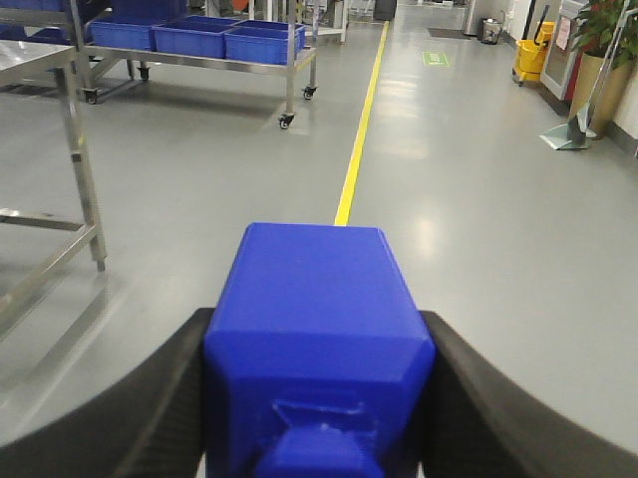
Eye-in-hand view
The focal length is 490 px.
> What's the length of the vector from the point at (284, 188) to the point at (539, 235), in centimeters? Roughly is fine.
Close to 119 centimeters.
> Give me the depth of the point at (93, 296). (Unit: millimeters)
Approximately 1667 millimeters.
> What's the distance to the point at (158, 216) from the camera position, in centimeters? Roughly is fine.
Depth: 215 centimeters.
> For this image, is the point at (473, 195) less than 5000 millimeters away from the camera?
Yes
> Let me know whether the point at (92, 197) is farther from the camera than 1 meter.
Yes
